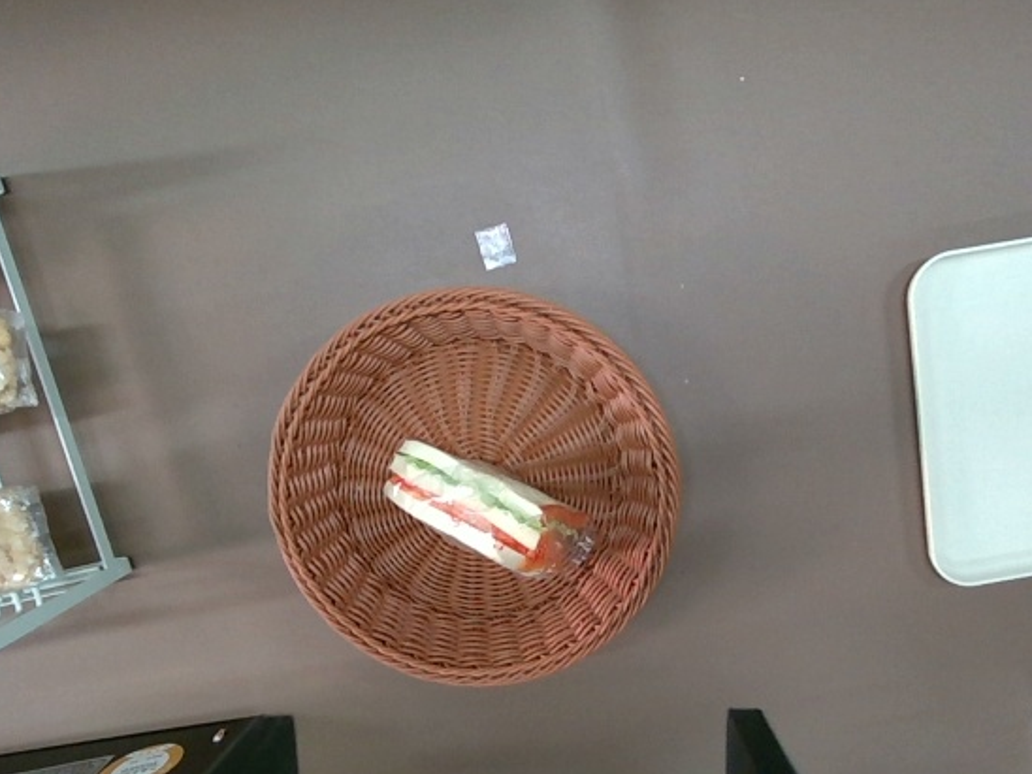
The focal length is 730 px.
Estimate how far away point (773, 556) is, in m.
0.59
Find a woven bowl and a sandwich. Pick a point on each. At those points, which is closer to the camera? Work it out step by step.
Woven bowl: at (332, 560), depth ≈ 55.8 cm
Sandwich: at (484, 507), depth ≈ 48.3 cm
Compare the depths: 48.3 < 55.8
Answer: sandwich
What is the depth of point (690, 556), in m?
0.59
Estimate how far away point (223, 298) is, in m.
0.56
